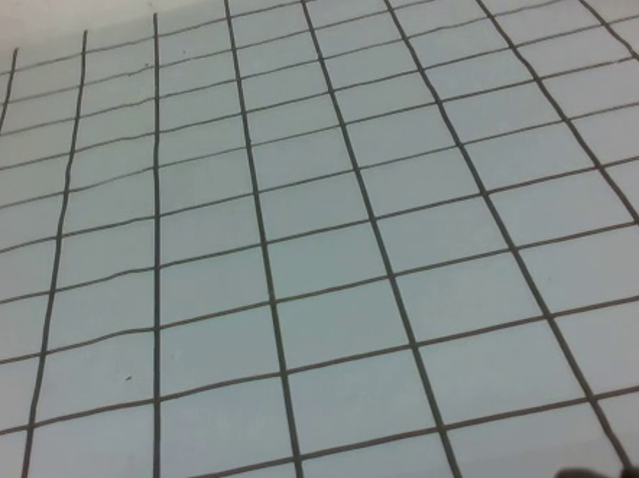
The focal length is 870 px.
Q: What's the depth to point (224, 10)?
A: Somewhere near 52.5 cm.
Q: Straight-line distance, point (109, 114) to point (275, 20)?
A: About 11.5 cm.
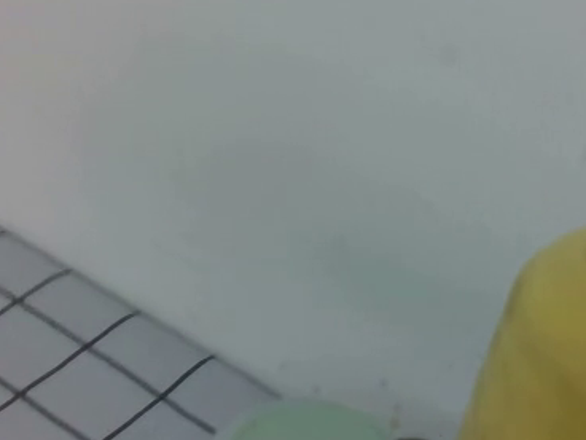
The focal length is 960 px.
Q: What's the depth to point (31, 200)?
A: Somewhere near 48.3 cm.
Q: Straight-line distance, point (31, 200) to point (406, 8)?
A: About 25.5 cm.
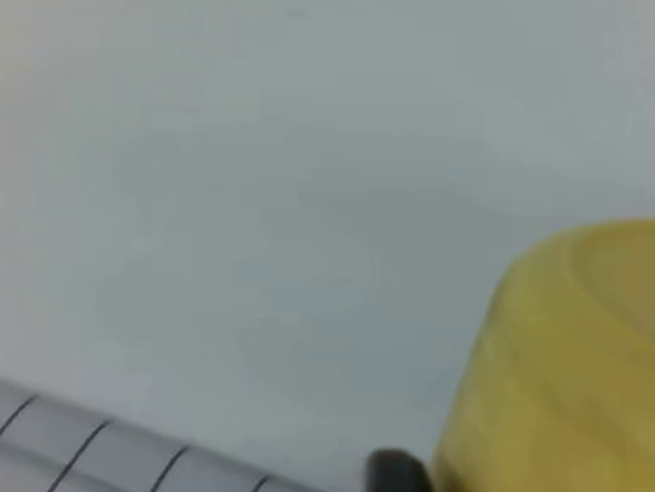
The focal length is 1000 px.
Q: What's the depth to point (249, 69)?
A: Somewhere near 33.5 cm.
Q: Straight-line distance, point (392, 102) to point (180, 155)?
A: About 9.4 cm.
